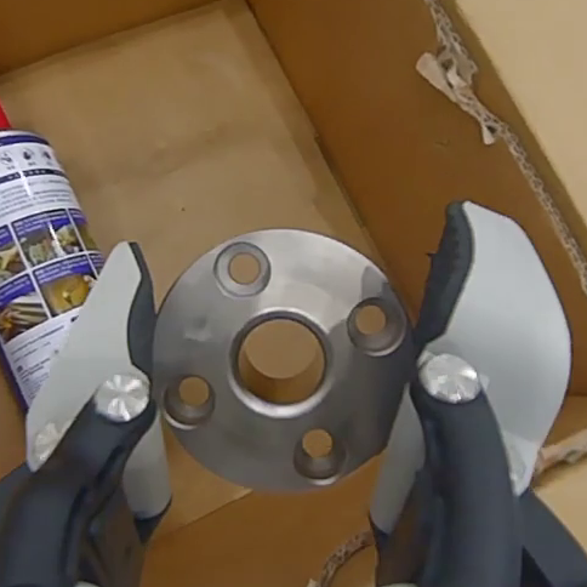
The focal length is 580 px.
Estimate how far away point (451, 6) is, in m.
0.223
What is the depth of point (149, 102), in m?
0.361
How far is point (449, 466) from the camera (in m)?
0.075
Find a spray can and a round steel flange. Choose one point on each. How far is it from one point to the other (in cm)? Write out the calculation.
Spray can: at (10, 207), depth: about 27.4 cm
Round steel flange: at (296, 431), depth: about 11.0 cm
Gap across the image: about 13.6 cm
Depth gap = 27.4 - 11.0 = 16.4 cm
Total distance = sqrt(gap across the image^2 + depth gap^2) = sqrt(13.6^2 + 16.4^2) = 21.3 cm
